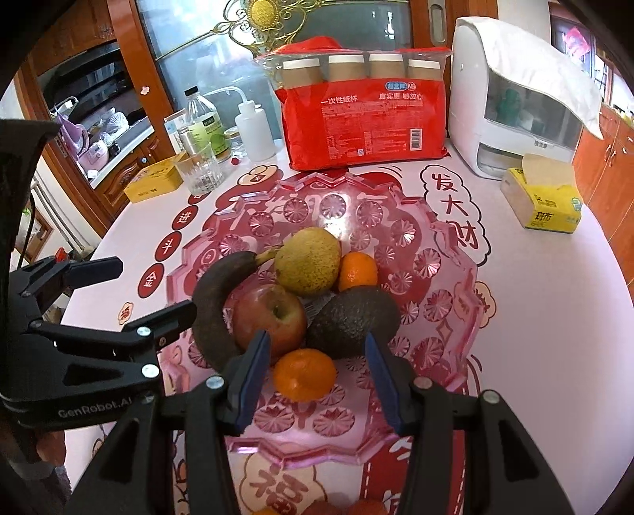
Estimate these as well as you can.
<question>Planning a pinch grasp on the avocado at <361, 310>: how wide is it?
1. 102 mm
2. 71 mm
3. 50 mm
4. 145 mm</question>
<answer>3. 50 mm</answer>
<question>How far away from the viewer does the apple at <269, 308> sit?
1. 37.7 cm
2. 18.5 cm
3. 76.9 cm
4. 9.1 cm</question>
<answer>2. 18.5 cm</answer>
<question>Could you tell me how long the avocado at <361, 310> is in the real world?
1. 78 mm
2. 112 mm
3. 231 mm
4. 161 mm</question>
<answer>1. 78 mm</answer>
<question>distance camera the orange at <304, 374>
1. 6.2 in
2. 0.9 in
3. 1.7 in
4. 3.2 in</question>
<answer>1. 6.2 in</answer>
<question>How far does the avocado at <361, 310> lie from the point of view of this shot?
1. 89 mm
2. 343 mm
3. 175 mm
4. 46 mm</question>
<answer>3. 175 mm</answer>
